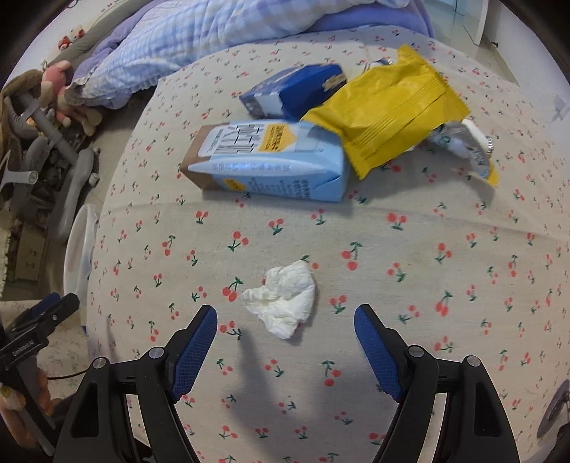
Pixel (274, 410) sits 5 inches from the camera.
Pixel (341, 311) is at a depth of 5 inches.
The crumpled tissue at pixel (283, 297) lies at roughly 5 inches from the camera.
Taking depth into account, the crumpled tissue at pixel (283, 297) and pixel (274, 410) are 3 inches apart.
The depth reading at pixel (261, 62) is 8 inches.
